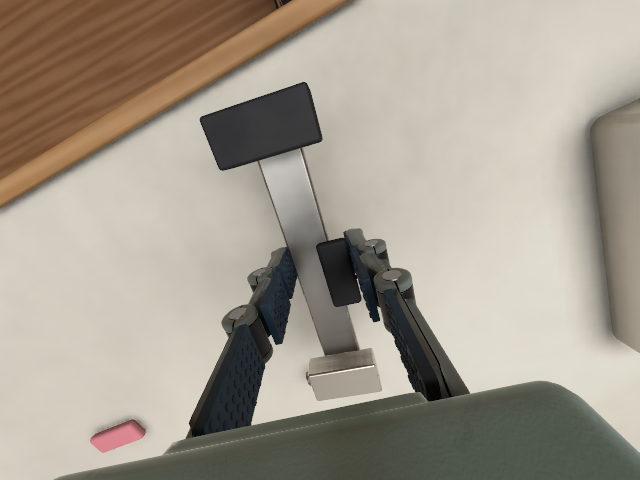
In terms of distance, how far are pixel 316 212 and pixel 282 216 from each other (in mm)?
23

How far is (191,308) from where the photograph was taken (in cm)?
28.4

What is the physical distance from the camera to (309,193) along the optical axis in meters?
0.166

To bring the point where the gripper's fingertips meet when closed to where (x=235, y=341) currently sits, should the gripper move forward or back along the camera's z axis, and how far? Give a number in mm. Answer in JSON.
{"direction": "back", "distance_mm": 71}

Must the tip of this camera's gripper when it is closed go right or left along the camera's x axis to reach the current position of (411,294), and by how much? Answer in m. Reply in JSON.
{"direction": "right", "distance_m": 0.038}

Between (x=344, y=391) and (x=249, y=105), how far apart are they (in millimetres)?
201

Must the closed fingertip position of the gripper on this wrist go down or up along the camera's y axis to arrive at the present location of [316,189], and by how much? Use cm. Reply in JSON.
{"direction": "up", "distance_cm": 6.5}

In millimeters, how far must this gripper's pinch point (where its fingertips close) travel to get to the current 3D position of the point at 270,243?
103

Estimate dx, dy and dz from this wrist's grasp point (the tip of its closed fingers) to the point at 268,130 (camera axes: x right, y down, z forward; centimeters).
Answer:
(-2.6, -7.3, -4.0)

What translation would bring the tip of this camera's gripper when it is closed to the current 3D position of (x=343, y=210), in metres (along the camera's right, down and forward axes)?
(0.023, -0.046, 0.078)

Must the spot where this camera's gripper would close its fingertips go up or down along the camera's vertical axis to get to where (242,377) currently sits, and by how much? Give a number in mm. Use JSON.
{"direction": "down", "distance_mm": 32}

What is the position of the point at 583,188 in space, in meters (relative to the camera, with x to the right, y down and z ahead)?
(0.249, -0.049, 0.242)

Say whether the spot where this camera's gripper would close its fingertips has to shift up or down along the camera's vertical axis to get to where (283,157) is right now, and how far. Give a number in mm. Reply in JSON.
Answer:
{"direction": "up", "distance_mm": 68}

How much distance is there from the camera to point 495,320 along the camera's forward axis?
292mm

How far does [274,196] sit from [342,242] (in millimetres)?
54

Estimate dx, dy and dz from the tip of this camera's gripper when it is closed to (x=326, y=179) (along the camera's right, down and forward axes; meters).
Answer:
(0.006, -0.073, 0.068)

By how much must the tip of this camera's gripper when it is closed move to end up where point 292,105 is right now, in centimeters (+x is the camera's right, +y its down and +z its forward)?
(-1.4, -8.3, -4.5)

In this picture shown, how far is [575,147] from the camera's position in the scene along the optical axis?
0.752ft

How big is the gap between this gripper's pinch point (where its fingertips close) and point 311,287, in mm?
28

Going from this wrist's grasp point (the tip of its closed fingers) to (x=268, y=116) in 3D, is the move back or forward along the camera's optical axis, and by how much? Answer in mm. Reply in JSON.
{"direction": "back", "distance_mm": 42}
